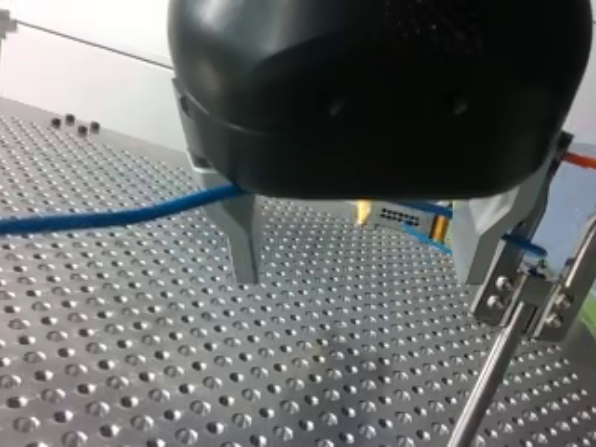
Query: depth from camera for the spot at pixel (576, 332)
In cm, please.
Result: Roughly 47.2cm.
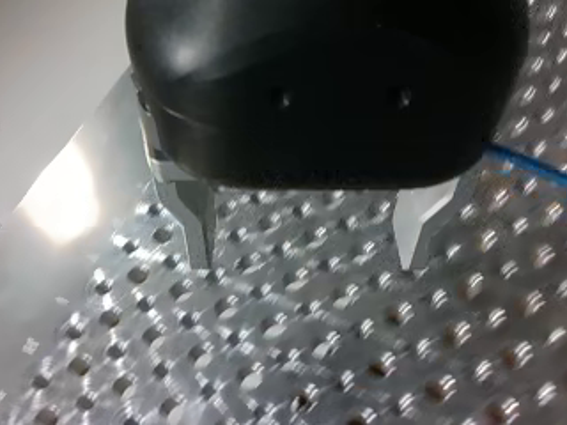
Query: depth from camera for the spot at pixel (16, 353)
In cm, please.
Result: Roughly 20.0cm.
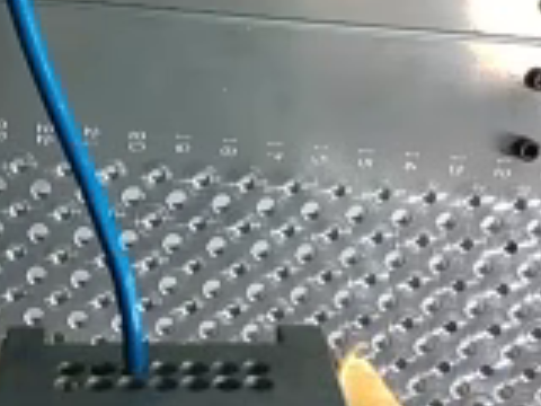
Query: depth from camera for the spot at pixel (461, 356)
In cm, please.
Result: Roughly 48.2cm.
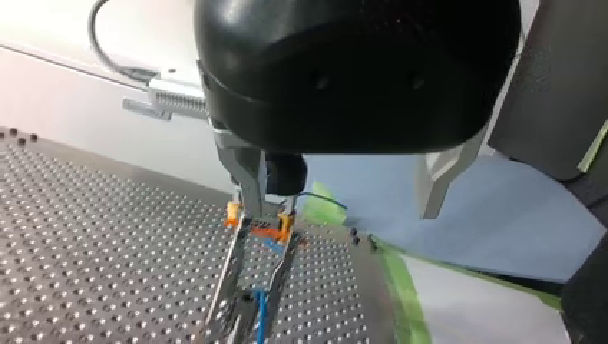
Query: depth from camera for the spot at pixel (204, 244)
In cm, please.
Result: Roughly 50.6cm.
